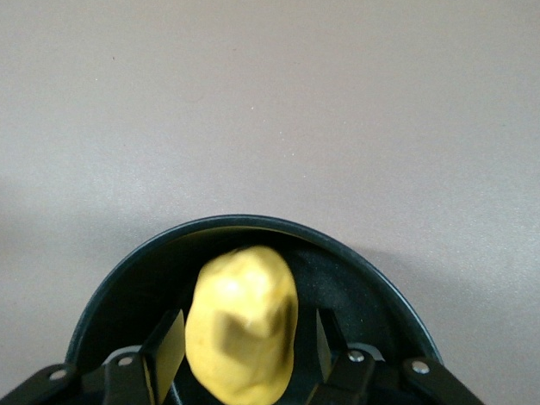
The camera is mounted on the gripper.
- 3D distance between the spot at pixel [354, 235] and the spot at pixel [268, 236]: 2.2in.
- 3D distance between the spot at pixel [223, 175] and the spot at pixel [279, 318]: 4.5in.
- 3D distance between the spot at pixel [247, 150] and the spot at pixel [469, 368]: 7.5in.
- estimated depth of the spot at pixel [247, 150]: 9.2in.
